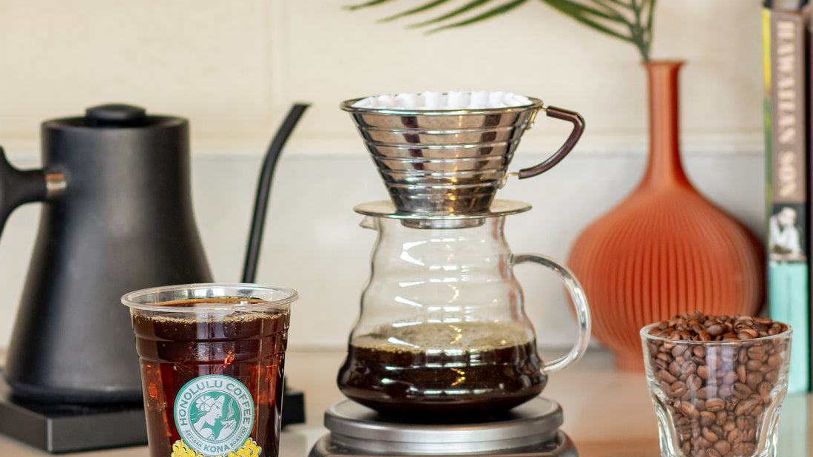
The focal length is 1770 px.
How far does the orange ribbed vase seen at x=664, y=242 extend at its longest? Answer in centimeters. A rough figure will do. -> 23 centimeters
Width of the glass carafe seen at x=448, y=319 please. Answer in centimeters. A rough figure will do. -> 13 centimeters
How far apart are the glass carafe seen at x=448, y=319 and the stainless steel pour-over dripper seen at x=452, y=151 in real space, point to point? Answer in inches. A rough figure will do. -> 4 inches
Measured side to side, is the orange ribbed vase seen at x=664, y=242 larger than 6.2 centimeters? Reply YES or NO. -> YES
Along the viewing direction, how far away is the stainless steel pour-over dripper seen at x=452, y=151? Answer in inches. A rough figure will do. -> 38 inches
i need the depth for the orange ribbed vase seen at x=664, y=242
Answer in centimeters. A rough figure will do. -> 131 centimeters
